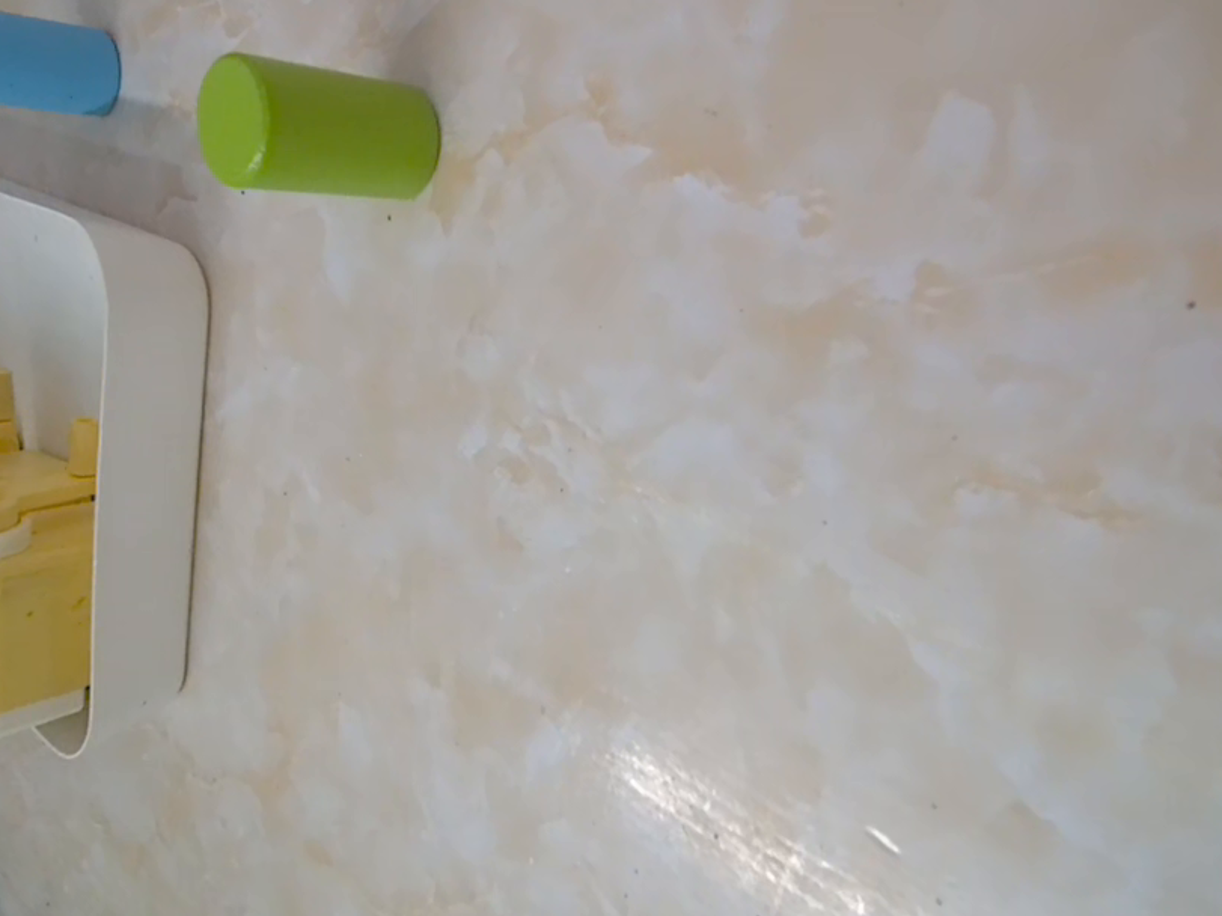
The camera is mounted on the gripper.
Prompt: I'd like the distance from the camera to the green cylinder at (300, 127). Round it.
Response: 0.24 meters

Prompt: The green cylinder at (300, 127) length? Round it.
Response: 0.06 meters

